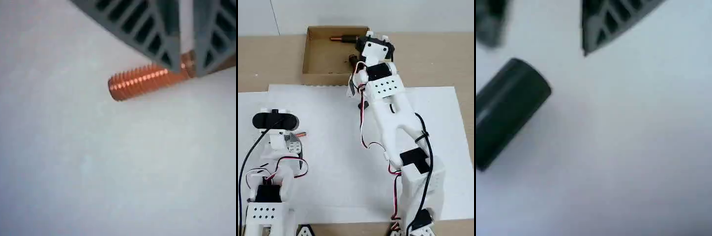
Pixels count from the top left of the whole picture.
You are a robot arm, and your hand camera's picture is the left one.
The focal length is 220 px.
- pixel (150, 229) z distance from camera (centimetres): 14.7
- pixel (136, 176) camera distance (centimetres): 16.1
- Euclidean distance pixel (205, 208) to pixel (163, 215) (centimetres): 2.9
